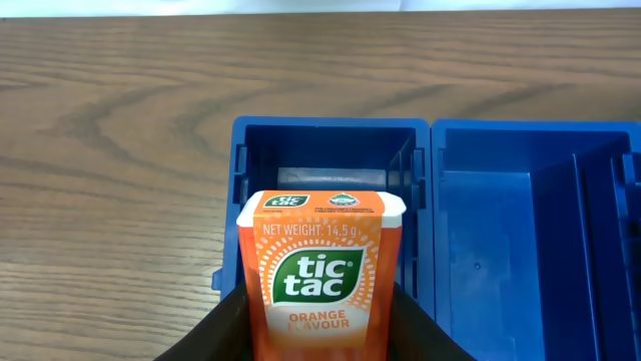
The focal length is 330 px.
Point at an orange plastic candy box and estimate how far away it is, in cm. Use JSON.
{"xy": [322, 236], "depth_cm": 6.5}
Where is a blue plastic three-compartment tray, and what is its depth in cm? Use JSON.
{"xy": [519, 190], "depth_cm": 22.6}
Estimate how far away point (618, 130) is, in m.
0.152
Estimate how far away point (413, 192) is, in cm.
15.9
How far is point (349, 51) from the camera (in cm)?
26.0
